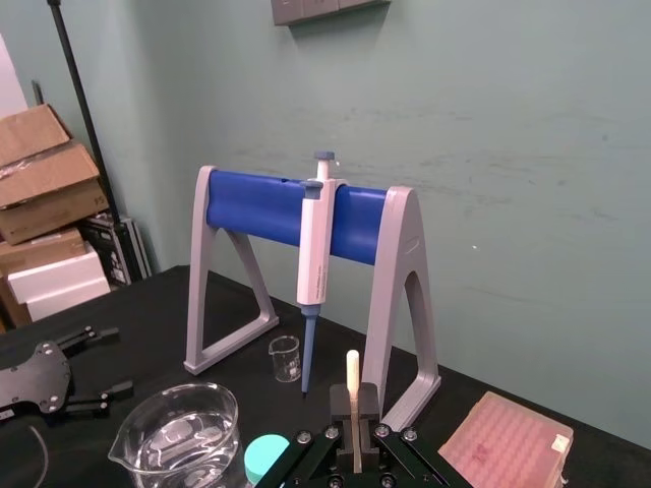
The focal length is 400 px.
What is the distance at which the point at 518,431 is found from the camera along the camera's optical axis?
1.208 feet

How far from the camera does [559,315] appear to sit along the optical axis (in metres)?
0.689

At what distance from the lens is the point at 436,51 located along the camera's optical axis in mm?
670

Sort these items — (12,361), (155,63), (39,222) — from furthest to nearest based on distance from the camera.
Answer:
(39,222) → (155,63) → (12,361)

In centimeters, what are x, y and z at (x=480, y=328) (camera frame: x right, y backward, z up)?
(30.3, -80.1, -15.8)

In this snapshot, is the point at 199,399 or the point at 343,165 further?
the point at 343,165

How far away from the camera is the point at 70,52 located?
977 millimetres

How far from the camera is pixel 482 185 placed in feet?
2.291

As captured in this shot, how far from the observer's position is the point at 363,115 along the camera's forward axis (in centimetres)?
80.7

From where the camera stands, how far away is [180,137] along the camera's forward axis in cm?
127.8

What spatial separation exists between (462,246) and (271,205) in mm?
452

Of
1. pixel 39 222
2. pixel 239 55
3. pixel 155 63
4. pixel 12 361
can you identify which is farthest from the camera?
pixel 39 222

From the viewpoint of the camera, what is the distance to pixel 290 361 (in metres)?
0.522

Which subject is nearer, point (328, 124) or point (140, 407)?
point (140, 407)

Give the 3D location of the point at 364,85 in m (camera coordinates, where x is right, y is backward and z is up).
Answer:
(0.069, -0.783, 0.323)

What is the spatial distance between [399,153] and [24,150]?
149.5 centimetres

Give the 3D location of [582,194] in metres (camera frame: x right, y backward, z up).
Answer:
(0.384, -0.604, 0.085)

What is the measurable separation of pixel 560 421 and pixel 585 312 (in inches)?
11.55

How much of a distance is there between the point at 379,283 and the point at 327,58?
2.055 ft

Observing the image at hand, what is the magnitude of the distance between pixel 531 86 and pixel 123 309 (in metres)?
0.788

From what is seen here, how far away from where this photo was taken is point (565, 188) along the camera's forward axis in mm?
617

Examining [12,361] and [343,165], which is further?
[343,165]

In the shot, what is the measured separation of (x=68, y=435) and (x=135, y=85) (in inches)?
48.13
